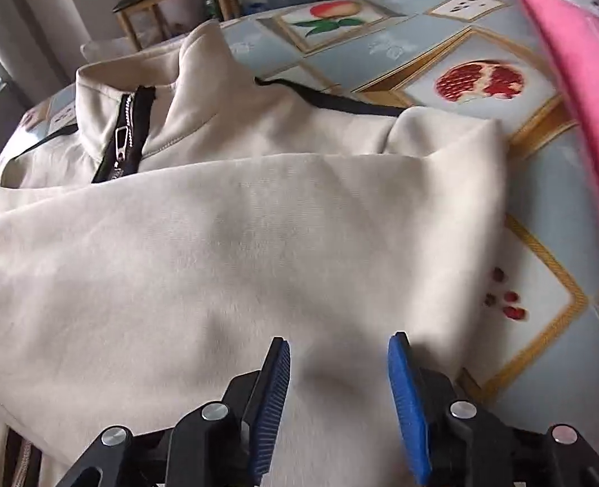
the surface at 294,378 depth (from camera) ... 117 millimeters.
the fruit-patterned blue oilcloth table at pixel 545,206 distance from lens ... 135 millimeters.
distance camera to the cream zip-collar fleece jacket at pixel 207,251 ... 155 millimeters.
viewer distance to the surface at 301,486 ... 98 millimeters.
distance camera to the surface at 65,400 ... 133 millimeters.
estimated depth of the surface at 348,350 ... 120 millimeters.
estimated depth of the surface at 151,36 ... 1221 millimeters.
distance from the surface at 151,36 to the cream zip-collar fleece jacket at pixel 207,251 ... 1532 millimeters.
